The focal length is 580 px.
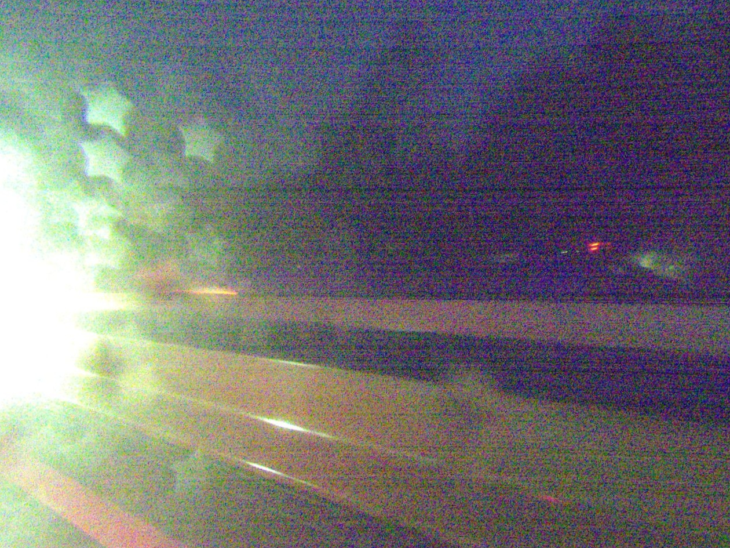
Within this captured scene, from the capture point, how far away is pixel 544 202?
119ft

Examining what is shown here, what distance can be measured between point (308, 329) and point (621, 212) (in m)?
33.1

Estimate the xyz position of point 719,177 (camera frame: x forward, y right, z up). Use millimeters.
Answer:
(29942, 18565, 4882)

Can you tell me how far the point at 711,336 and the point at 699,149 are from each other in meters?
28.8

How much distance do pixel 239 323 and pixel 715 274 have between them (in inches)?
1092

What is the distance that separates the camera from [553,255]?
1428 inches

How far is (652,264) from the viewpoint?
1272 inches

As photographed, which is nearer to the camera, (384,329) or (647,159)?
(384,329)

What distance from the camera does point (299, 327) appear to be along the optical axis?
692 centimetres

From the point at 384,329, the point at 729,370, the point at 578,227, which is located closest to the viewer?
the point at 729,370

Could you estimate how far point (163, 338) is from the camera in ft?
29.4

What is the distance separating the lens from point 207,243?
59.6 meters

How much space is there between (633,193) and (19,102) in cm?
3510

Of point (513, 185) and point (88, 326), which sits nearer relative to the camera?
point (88, 326)

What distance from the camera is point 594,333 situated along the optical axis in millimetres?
4564

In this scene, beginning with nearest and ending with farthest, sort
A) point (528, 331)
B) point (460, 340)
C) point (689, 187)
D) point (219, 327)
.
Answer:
point (528, 331), point (460, 340), point (219, 327), point (689, 187)

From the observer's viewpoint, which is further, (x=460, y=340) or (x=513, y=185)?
(x=513, y=185)

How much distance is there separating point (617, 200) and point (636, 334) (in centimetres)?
3381

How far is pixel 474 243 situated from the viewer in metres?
5.48

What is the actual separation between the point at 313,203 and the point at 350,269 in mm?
38492

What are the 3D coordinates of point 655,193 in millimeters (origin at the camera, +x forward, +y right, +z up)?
(29790, 15093, 4024)

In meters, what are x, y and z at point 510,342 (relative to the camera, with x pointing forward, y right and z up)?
(5.06, 1.27, -0.58)

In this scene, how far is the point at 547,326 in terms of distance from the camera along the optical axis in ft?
15.9
